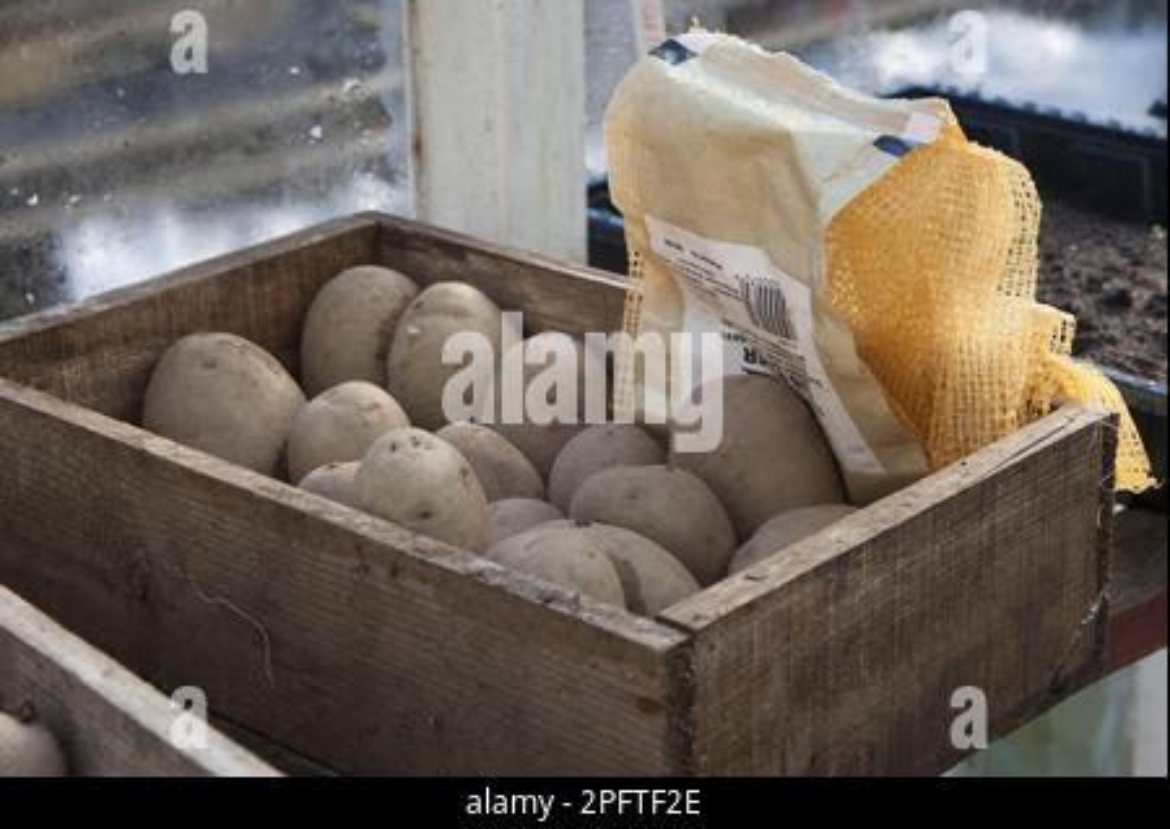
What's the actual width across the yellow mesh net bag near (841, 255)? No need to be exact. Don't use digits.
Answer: Eighteen centimetres.
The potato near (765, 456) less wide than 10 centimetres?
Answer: Yes.
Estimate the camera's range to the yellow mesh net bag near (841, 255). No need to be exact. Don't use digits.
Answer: One hundred thirty-nine centimetres.
